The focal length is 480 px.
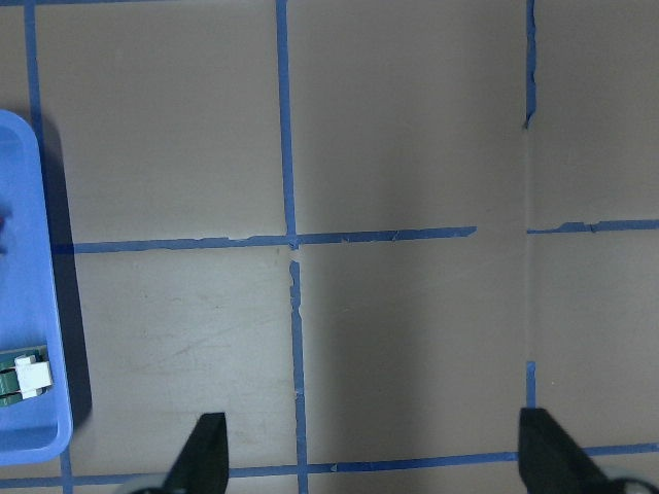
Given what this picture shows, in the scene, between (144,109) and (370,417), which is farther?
(370,417)

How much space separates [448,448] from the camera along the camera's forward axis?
0.499m

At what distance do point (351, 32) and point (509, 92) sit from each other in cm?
16.6

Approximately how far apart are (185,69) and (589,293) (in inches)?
18.20

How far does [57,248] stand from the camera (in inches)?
18.40

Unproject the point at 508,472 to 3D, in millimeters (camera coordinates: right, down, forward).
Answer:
(185, 237, 503)

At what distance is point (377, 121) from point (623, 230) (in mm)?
275

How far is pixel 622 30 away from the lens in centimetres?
47.2

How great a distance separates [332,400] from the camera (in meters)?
0.490

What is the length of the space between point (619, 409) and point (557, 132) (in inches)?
11.72

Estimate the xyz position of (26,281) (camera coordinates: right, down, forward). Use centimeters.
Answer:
(-30.0, 3.2, 46.6)

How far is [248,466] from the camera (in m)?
0.492

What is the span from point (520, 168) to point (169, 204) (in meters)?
0.351

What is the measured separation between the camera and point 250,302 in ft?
1.572

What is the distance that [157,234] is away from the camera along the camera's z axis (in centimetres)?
47.0

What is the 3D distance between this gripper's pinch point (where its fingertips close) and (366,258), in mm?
324

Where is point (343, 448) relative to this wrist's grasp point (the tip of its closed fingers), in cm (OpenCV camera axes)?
(-0.1, 14.9, 33.4)

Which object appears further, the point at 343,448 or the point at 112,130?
the point at 343,448

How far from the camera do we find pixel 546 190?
1.580 feet

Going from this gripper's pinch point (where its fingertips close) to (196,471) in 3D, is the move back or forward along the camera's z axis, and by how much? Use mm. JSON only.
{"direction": "back", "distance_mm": 45}

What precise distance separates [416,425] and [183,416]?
9.41 inches

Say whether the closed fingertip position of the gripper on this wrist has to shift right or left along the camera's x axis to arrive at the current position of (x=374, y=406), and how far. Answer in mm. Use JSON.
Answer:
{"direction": "right", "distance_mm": 31}

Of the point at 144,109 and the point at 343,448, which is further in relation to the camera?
the point at 343,448

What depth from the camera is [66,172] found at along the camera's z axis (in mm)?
462

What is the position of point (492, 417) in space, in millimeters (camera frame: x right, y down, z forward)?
(167, 176, 498)
